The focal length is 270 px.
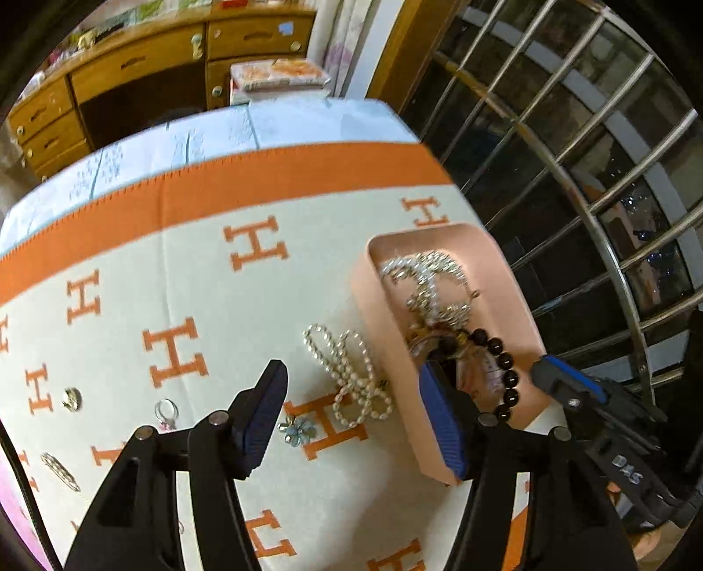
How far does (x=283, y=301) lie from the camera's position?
0.649ft

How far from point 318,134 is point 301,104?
0.082 m

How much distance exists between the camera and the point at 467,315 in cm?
22.6

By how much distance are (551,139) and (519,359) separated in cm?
46.5

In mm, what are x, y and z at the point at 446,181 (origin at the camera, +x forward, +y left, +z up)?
(302, -122, 145)

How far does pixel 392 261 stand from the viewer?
8.70 inches

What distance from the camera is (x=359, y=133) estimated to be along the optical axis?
30.0 centimetres

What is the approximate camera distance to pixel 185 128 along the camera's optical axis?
0.795 ft

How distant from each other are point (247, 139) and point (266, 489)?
33.5cm

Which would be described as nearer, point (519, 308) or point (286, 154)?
point (519, 308)

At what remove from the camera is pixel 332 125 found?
29.5 centimetres

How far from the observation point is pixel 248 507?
136mm

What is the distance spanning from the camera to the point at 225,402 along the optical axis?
161 mm

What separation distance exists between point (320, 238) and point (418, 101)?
0.728m

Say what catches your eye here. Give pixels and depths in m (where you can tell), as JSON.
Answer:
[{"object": "blue flower brooch", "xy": [299, 428], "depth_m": 0.167}, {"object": "pink tray", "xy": [440, 235], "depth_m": 0.219}, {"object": "orange H-patterned cloth", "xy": [198, 272], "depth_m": 0.188}, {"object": "dark bead bracelet", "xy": [505, 365]}, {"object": "pearl necklace", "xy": [352, 378]}, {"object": "hair clip", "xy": [59, 470]}]

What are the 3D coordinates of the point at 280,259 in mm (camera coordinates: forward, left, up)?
(209, 55, 30)

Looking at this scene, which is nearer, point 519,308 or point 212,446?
point 212,446

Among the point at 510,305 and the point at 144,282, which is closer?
the point at 144,282
